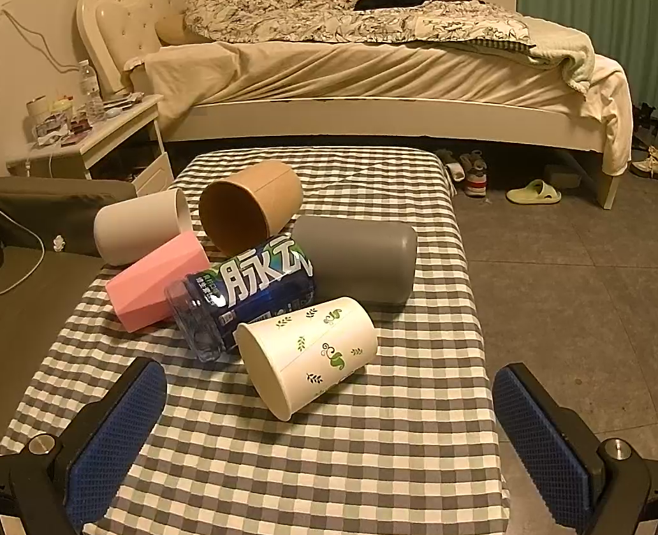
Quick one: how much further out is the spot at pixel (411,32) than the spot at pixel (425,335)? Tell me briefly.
By about 801 millimeters.
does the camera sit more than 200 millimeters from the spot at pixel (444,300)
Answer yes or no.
yes
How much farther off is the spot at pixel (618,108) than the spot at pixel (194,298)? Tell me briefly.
Around 782 millimeters, I think.
